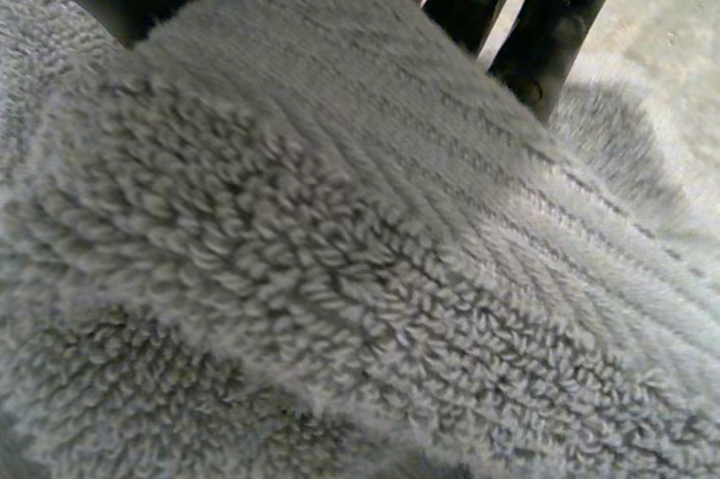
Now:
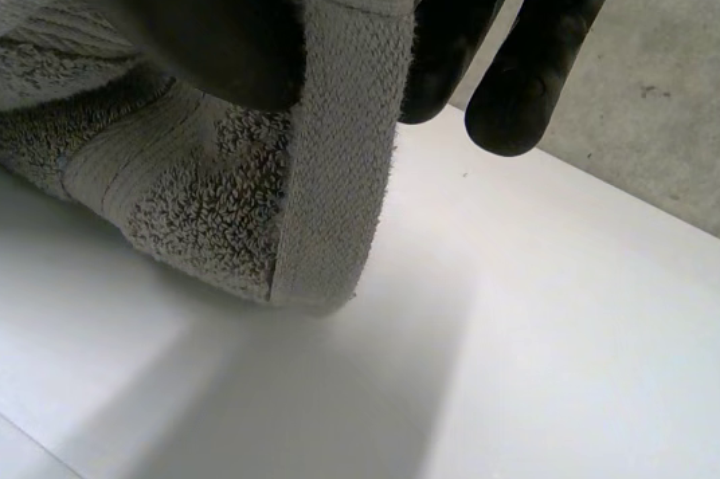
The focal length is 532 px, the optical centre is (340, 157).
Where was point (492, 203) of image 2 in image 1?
out of view
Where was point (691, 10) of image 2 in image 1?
out of view
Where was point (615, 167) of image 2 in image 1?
out of view
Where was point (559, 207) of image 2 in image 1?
out of view
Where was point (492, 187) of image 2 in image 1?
out of view
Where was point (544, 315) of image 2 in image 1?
out of view
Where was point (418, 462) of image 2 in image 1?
out of view
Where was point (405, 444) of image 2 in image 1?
out of view
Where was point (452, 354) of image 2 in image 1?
out of view
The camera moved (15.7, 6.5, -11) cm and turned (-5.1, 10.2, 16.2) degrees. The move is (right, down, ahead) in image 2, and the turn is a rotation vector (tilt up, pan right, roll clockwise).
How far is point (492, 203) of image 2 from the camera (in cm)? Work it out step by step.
In image 1: out of view, so can't triangulate
Depth ~ 38.1 cm
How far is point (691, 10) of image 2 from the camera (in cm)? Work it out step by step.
In image 1: out of view, so can't triangulate
Depth ~ 51.0 cm
